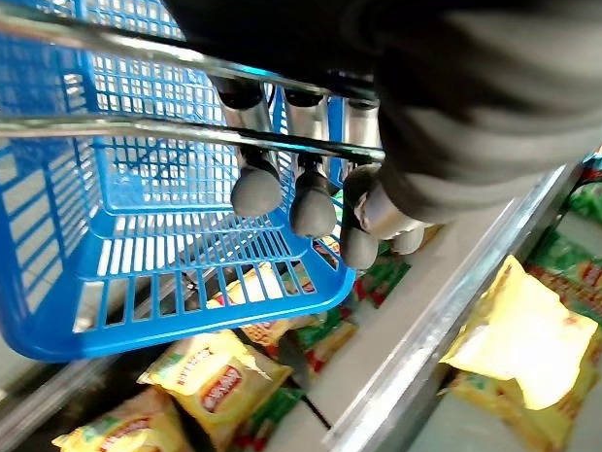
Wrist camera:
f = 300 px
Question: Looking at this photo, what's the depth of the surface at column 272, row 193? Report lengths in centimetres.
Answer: approx. 11.7cm

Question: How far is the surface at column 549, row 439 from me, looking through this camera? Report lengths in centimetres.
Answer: approx. 46.8cm

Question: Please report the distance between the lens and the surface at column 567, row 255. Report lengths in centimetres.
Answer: approx. 71.0cm

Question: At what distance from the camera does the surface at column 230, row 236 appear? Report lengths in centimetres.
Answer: approx. 37.1cm

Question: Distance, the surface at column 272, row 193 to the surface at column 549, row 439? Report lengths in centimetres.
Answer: approx. 65.6cm

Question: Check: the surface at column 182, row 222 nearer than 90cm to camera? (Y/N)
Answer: Y

